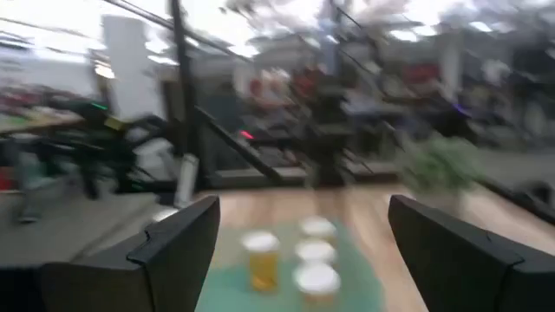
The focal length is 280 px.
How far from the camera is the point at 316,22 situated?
3.277m

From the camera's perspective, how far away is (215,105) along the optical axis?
1.961m

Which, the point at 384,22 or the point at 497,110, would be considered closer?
the point at 384,22

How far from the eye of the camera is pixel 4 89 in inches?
134.80

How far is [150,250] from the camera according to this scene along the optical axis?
2.48 inches

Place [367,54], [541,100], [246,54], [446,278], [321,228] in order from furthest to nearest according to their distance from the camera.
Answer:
1. [541,100]
2. [246,54]
3. [367,54]
4. [321,228]
5. [446,278]

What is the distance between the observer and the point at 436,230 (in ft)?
0.256

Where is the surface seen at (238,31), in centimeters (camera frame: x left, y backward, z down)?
(47.7, -331.1, -149.1)

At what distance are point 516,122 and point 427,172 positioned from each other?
4.324 m

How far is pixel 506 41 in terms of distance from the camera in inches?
137.96

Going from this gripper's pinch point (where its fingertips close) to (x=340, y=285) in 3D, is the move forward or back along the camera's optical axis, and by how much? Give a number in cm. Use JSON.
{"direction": "forward", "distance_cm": 26.8}

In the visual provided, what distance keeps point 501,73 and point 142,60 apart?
4827 mm

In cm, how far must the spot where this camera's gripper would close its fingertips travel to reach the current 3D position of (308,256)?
24.4

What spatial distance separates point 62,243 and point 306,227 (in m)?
0.517

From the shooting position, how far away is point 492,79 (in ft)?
11.887

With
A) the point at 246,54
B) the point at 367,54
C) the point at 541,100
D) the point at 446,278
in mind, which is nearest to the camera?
the point at 446,278

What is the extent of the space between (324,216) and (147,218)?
0.403 m

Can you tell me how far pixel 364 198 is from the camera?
0.655 metres

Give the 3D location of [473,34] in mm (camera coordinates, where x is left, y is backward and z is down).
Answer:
(-2440, -3508, -1558)

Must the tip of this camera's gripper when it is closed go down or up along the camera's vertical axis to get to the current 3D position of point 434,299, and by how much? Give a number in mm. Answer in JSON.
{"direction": "down", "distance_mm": 22}

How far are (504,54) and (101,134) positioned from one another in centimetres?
453.7

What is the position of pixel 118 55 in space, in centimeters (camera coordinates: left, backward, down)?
(223.5, -387.4, -141.6)

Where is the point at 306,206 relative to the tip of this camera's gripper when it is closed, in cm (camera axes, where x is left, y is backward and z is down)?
(-5.2, -53.4, 9.3)

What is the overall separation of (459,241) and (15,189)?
4314 mm

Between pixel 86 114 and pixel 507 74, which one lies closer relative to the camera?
pixel 86 114

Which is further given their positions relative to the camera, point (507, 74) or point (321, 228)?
point (507, 74)

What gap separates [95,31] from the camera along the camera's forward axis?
3.728m
